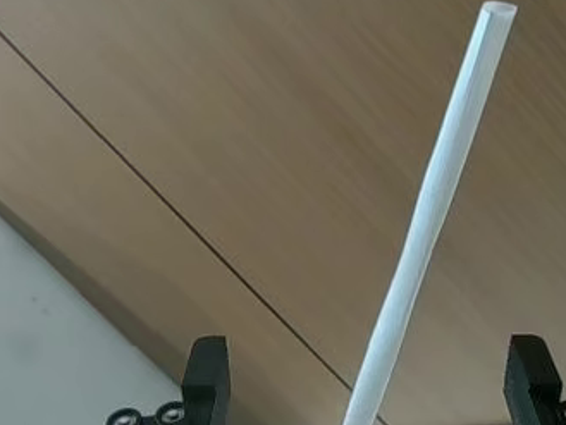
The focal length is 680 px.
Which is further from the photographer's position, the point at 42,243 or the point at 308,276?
the point at 42,243

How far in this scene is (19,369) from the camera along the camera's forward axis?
0.900 meters

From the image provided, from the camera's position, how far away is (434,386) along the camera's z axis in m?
0.636

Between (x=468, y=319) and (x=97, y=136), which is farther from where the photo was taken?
(x=97, y=136)

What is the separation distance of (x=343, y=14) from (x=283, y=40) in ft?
0.186

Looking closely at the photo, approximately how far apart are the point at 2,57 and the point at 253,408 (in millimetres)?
518

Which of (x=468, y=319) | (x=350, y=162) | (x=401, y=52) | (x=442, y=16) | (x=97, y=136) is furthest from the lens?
(x=97, y=136)

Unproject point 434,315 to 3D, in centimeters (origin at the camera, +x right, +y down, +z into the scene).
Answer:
(12.9, 8.8, 56.8)

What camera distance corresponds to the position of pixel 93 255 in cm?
85.2

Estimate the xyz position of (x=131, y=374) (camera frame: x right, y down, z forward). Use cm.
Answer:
(-21.1, 22.7, 96.2)

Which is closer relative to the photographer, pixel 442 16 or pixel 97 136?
pixel 442 16

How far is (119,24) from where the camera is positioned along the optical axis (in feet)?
1.798

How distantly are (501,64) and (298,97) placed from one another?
0.158 metres

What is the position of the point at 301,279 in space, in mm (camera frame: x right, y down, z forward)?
(19, 63, 641)

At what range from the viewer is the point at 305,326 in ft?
2.260

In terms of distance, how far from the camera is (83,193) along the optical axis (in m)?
0.763

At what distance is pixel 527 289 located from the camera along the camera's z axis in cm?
48.8

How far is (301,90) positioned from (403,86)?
0.082 m

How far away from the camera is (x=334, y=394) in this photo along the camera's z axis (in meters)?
0.748

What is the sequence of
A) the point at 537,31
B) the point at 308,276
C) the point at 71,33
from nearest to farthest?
the point at 537,31 < the point at 71,33 < the point at 308,276

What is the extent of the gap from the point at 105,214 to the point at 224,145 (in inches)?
9.66

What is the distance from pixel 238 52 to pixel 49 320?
579mm

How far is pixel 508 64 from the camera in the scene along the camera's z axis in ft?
1.256
